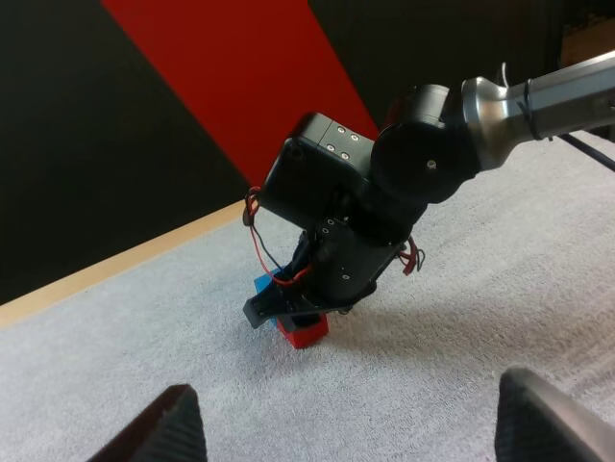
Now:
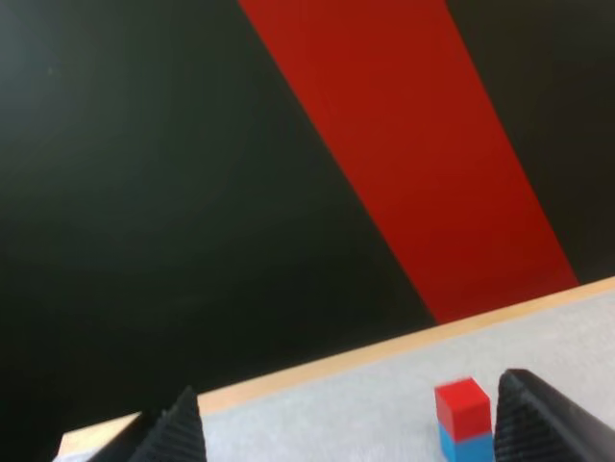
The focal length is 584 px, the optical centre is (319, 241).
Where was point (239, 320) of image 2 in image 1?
[43, 219]
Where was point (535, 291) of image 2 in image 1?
hidden
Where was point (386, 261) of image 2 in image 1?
[197, 137]
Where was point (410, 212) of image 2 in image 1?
[214, 82]
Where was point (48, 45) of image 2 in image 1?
out of view
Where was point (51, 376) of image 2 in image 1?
out of view
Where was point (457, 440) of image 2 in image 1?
hidden
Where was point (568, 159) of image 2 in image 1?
[362, 14]
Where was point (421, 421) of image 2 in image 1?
[242, 287]
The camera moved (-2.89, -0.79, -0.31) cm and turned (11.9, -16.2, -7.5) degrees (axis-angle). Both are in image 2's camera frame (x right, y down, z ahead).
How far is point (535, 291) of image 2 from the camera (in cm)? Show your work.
Match in image 1: hidden, so can't triangulate
Depth ≈ 121.5 cm
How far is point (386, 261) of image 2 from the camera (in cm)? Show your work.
Match in image 1: (197, 137)
Lens distortion: small
Corrected for the turn = (197, 137) rotated by (-11.9, 16.2, 7.5) degrees = (371, 257)
Parallax in x = 371 − 386 = -15 px
Pixels from centre = 371 − 319 = 52 px
Depth = (focal length × move right − pixels from centre × move ahead) / parallax = (584 × (-2.89) − 52 × (-0.31)) / (-15) = (-1687.76 − (-16.12)) / (-15) = -1671.64 / (-15) = 111.4 cm
